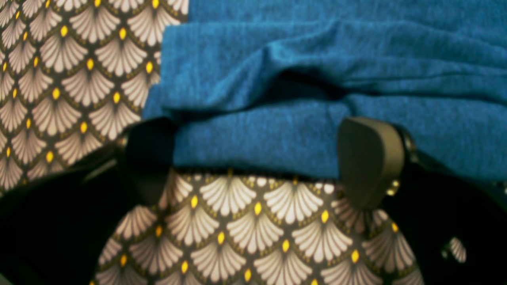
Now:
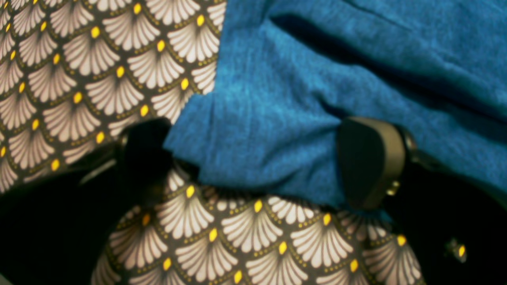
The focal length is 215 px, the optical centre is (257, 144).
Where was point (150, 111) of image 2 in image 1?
[122, 97]
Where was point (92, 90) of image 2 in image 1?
[68, 85]
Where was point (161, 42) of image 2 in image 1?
[123, 29]
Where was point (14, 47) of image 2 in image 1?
[4, 59]
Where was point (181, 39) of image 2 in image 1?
[140, 24]
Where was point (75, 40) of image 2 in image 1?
[47, 41]
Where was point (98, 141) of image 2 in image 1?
[82, 130]
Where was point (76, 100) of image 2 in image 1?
[55, 96]
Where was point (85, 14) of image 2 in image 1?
[54, 17]
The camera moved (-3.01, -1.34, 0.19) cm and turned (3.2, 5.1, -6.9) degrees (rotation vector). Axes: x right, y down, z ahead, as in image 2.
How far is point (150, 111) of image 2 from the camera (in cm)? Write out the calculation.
Match in image 1: (122, 97)
Lens distortion: small
With the camera's turn undone = (122, 97) rotated by (-3.2, -5.1, 6.9) degrees = (102, 89)
Parallax in x = 102 - 150 = -48 px
Pixels from centre = 102 - 257 = -155 px
Depth = (focal length * move right - pixels from centre * move ahead) / parallax = (215 * (-3.01) - (-155) * 0.19) / (-48) = (-647.15 - (-29.45)) / (-48) = -617.7 / (-48) = 12.9 cm
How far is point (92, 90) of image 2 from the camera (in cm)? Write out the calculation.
Match in image 1: (68, 85)
Lens distortion: small
With the camera's turn undone = (68, 85) rotated by (-3.2, -5.1, 6.9) degrees = (44, 68)
Parallax in x = 44 - 92 = -48 px
Pixels from centre = 44 - 257 = -213 px
Depth = (focal length * move right - pixels from centre * move ahead) / parallax = (215 * (-3.01) - (-213) * 0.19) / (-48) = (-647.15 - (-40.47)) / (-48) = -606.68 / (-48) = 12.6 cm
